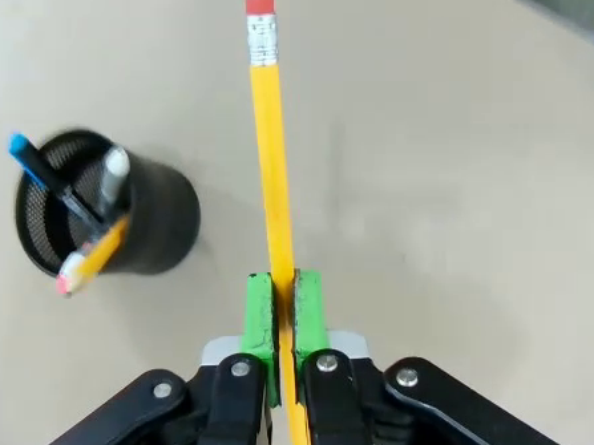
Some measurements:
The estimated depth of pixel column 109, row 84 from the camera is 34.8 cm.
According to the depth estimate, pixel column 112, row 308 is 33.6 cm from the camera.
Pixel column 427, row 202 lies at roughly 30.8 cm from the camera.
